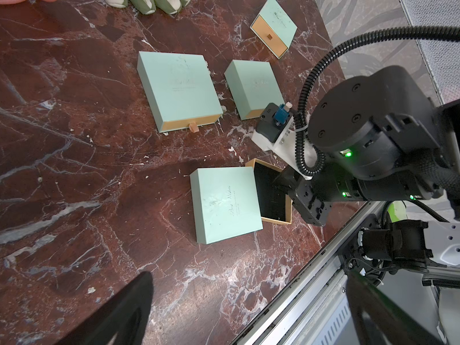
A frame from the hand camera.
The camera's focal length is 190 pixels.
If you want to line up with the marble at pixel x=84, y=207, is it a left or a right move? left
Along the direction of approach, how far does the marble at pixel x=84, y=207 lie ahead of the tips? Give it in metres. about 0.111 metres
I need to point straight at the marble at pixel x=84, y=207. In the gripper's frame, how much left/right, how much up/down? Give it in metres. left: 0.182 metres / down: 0.041 metres
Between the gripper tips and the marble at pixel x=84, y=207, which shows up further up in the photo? the marble at pixel x=84, y=207
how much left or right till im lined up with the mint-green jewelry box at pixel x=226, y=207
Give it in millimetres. left: 31 millimetres
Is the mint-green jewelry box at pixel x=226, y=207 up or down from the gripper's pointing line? down
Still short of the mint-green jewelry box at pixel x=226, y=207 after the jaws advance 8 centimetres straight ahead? yes
